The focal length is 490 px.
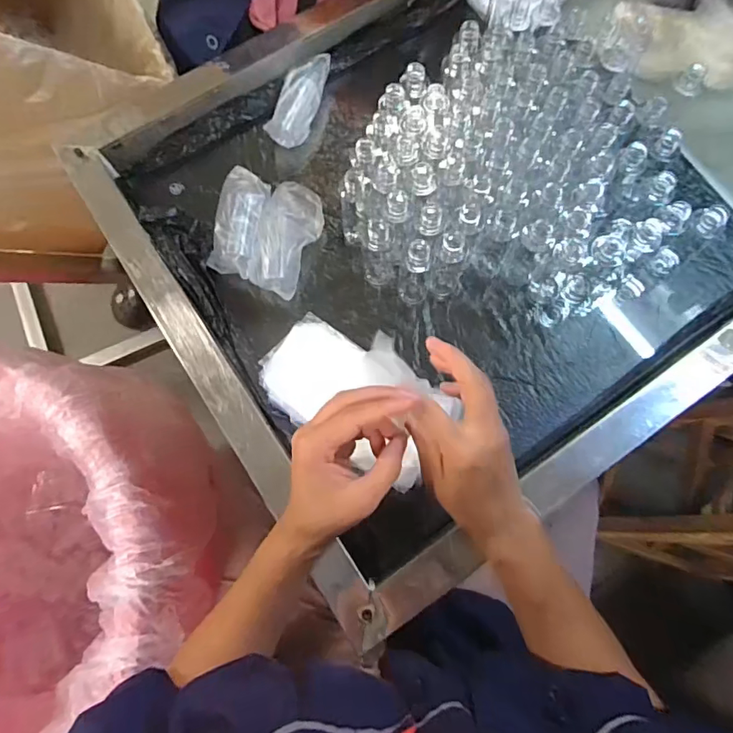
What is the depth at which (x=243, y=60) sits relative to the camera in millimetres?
576

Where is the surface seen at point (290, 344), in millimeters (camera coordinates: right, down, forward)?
(-78, -23, 502)

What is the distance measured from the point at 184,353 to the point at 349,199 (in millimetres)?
221

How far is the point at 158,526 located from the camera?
1.798 feet

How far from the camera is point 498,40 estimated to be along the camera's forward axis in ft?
1.730

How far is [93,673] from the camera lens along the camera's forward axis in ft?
1.616

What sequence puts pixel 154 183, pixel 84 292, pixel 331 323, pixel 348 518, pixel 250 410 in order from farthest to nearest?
pixel 84 292, pixel 154 183, pixel 331 323, pixel 250 410, pixel 348 518

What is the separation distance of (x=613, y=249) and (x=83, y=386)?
24.05 inches

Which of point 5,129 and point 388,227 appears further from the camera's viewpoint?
point 5,129

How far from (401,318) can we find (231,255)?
0.621 feet

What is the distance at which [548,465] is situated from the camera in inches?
17.01

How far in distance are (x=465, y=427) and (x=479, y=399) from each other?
0.88 inches

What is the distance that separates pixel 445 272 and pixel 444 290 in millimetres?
20

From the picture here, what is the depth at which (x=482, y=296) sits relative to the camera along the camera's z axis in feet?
1.726

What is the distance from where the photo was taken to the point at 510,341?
1.692 ft

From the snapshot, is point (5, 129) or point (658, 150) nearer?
point (658, 150)

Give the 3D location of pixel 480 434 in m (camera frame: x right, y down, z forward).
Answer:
(0.081, 0.049, 0.350)

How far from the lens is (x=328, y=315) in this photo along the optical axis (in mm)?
532

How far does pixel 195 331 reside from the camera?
0.474 metres

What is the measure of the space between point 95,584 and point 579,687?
486 millimetres

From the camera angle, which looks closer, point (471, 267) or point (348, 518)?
point (348, 518)

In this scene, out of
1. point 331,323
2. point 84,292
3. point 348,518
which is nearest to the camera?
point 348,518

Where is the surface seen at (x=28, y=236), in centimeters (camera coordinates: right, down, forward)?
(-68.1, -26.2, 99.0)
